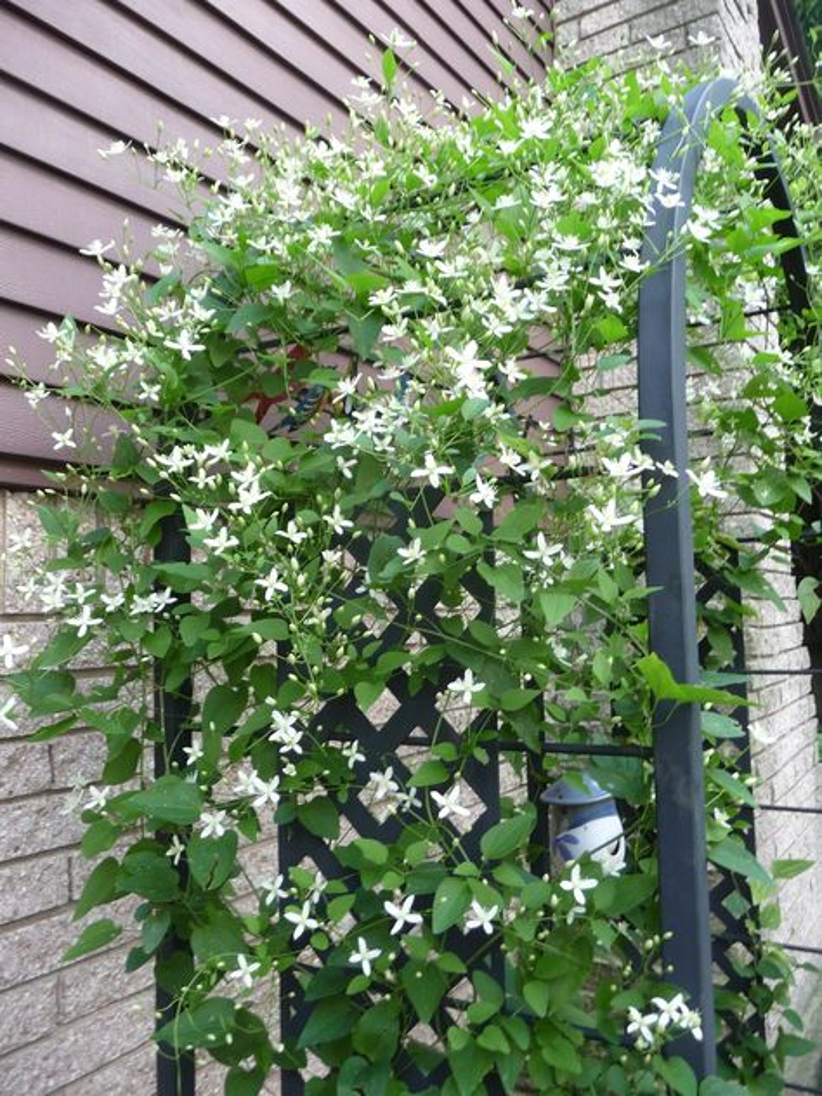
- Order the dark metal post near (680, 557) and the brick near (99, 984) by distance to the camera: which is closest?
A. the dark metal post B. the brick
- A
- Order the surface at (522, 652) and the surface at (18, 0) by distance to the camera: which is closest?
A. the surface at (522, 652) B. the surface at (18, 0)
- A
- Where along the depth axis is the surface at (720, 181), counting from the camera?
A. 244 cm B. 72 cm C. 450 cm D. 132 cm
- A
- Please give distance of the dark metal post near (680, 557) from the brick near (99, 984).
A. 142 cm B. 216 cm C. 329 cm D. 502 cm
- A
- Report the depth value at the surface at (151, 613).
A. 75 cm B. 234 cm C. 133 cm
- B
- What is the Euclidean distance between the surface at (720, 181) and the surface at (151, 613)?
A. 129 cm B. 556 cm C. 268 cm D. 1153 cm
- A
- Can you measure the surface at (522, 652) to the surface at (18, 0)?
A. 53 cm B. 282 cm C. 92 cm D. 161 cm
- D
